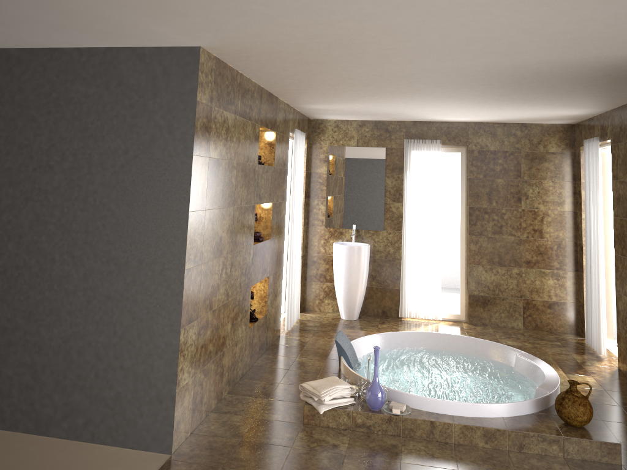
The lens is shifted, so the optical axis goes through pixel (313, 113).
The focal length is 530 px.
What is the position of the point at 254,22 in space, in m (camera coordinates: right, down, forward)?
(-0.32, -0.50, 2.90)

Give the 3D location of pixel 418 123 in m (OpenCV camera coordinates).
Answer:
(1.37, 0.13, 6.92)

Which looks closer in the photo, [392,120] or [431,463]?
[431,463]

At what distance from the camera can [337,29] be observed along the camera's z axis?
2.97 metres

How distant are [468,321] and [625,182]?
264cm

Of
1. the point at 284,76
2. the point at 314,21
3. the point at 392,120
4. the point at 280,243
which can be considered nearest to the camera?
the point at 314,21

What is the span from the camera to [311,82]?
4.56 meters

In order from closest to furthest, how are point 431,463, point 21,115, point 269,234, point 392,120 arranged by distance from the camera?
1. point 431,463
2. point 21,115
3. point 269,234
4. point 392,120

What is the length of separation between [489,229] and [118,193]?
476cm

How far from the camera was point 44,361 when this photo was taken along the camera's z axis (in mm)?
3378

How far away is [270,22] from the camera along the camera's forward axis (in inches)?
114

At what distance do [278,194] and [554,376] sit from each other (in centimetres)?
292

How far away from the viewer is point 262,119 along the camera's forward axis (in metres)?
4.92

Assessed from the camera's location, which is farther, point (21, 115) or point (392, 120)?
point (392, 120)

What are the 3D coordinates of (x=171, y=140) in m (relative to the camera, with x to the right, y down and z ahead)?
(-0.92, 0.18, 3.42)

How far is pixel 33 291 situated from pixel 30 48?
165 centimetres

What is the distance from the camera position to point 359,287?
6.41m

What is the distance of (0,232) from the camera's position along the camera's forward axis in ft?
11.7

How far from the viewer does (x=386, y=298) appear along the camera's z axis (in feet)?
22.0

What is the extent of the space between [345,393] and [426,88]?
2.48 meters

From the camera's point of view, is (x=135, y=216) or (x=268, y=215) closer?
(x=135, y=216)

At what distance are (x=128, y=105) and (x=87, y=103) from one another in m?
0.30

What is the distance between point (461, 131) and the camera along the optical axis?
268 inches
